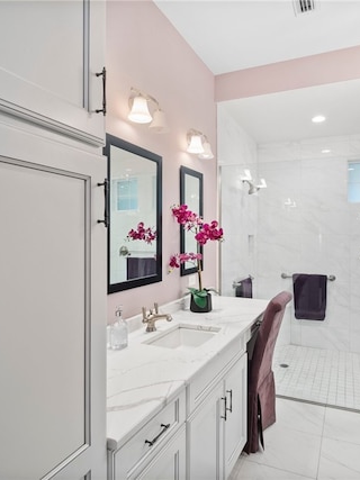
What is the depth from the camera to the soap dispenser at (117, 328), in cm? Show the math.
Edges: (118, 306), (119, 349)
Actual size across the line of sight ≈ 19.1 cm
Apparent size = √((119 - 118)² + (349 - 306)²) = 43 px
Focal length ≈ 330 px
Distance from the camera = focal length · actual size / apparent size = 330 · 19.1 / 43 = 146.6 cm
